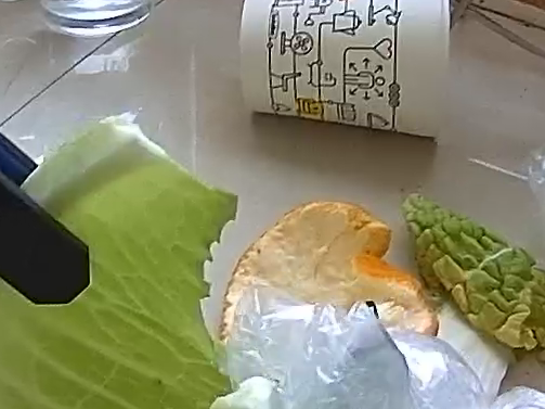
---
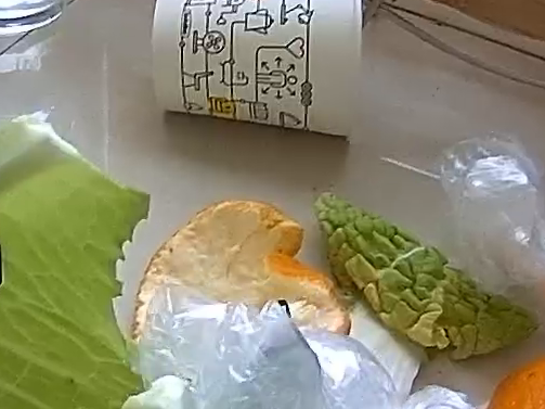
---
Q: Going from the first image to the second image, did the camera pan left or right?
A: right
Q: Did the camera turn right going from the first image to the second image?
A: yes
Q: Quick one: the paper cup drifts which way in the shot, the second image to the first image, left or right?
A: right
